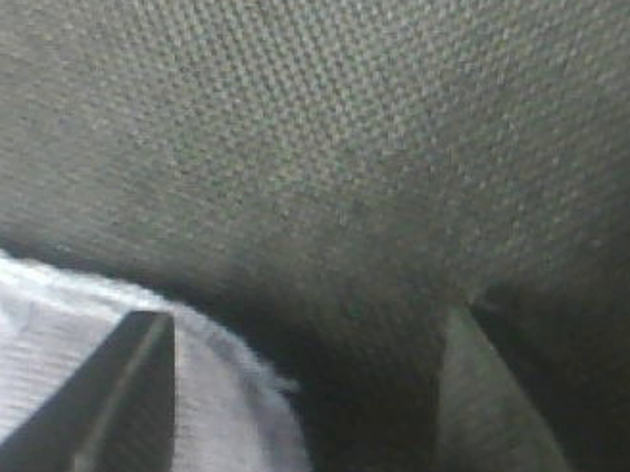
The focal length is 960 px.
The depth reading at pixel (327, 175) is 13.0 centimeters.
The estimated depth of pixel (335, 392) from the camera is 13.1 centimeters.
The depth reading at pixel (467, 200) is 12.9 centimeters.
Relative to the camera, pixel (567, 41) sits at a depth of 12.7 centimeters.
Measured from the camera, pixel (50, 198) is 13.3 centimeters away.
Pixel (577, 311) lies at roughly 12.8 centimeters from the camera.
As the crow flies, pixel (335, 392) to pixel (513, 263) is 2.9 centimeters.
